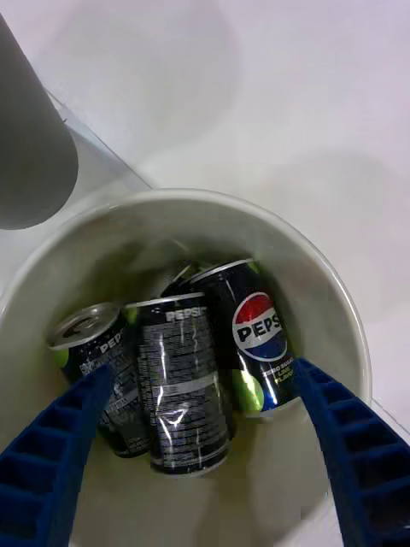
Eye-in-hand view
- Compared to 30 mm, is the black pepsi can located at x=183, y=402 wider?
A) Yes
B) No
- A) Yes
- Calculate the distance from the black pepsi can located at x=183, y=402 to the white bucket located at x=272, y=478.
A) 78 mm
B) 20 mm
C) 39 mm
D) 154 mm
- A) 78 mm
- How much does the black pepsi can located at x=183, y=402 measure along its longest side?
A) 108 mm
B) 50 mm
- A) 108 mm
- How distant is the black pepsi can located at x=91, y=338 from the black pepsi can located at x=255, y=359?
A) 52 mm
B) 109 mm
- B) 109 mm
